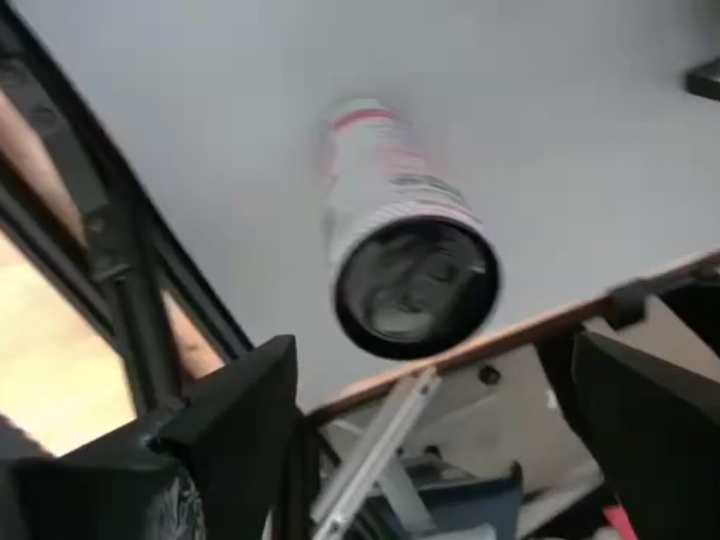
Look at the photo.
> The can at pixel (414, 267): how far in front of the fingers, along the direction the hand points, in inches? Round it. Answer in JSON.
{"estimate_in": 2}
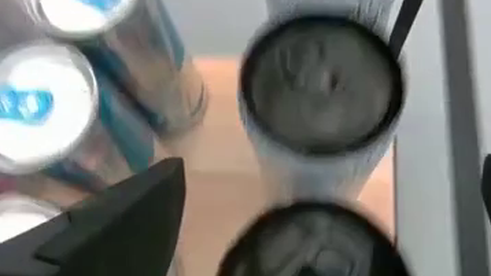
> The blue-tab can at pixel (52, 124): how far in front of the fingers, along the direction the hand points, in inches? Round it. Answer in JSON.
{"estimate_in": 2}
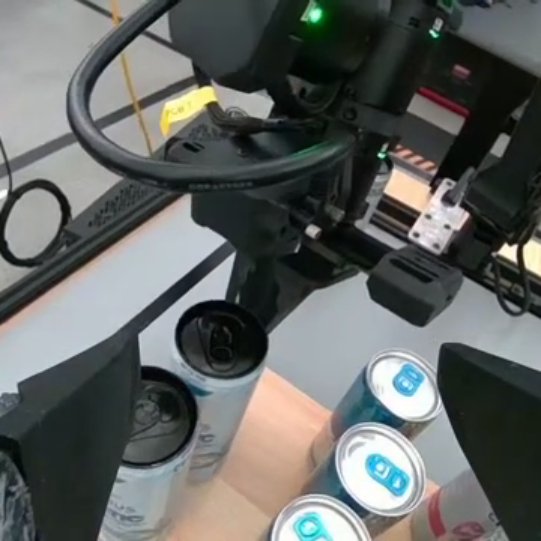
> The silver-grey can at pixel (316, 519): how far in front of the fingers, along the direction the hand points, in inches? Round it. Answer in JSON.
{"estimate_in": 4}
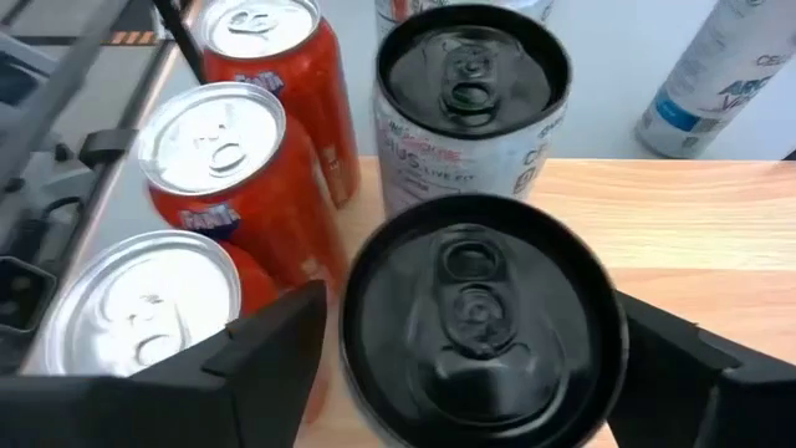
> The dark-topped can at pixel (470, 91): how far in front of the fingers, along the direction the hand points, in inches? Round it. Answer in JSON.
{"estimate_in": 1}
